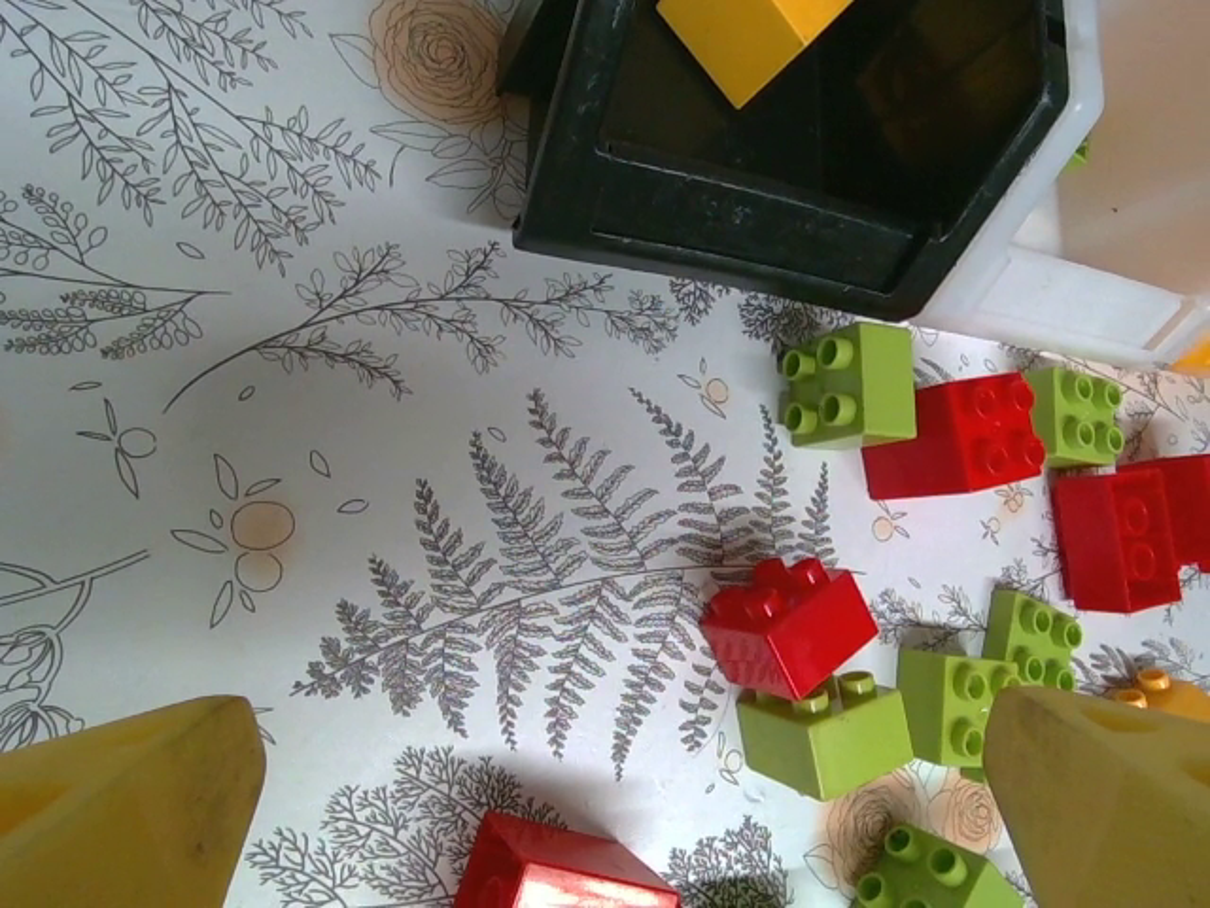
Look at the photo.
Input: Is the small red plastic brick @ (783, 632) too wide to grasp if the fingers open to 0.07 meters? Format: JSON
Output: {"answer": false}
Input: With respect to the picture, does the small red plastic brick @ (783, 632) head down or up to reach the lime green lego @ (851, 398)? Format: JSON
Output: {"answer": "up"}
